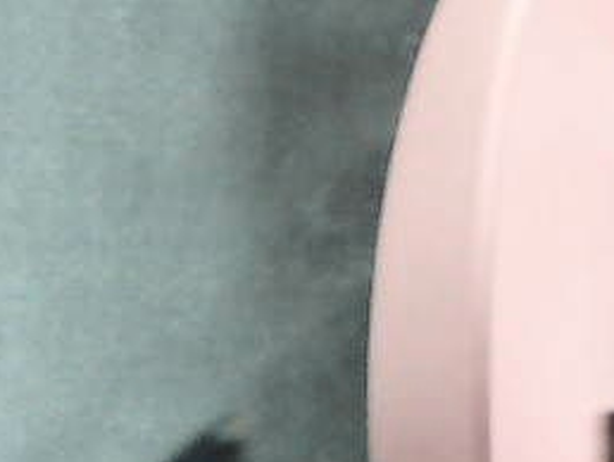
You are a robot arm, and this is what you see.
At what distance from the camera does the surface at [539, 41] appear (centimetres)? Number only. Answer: 19.4
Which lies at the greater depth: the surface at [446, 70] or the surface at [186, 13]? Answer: surface at [186, 13]
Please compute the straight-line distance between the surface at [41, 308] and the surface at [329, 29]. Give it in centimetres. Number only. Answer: 10.5
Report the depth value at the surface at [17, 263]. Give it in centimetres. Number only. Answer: 29.2
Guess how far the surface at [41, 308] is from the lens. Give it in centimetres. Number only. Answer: 29.0
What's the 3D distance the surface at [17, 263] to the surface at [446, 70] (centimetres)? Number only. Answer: 18.8
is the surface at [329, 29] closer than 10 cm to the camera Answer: No.
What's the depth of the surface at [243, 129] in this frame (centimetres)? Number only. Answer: 29.2
